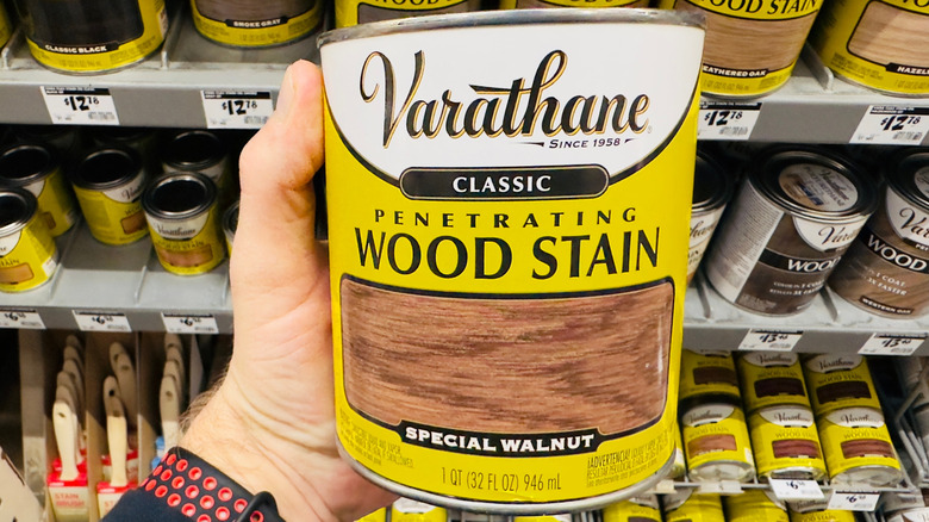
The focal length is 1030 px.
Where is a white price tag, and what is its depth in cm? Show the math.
Location: (80, 105)
Edges: (42, 95), (116, 112)
Size in the image = sqrt((116 - 42)^2 + (112 - 95)^2) = 76 px
Actual size ≈ 5.3 cm
Depth = focal length * actual size / size in the image = 1030 * 5.3 / 76 = 71.8 cm
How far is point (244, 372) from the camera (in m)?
0.682
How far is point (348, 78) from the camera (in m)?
0.503
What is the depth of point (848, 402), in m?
0.994
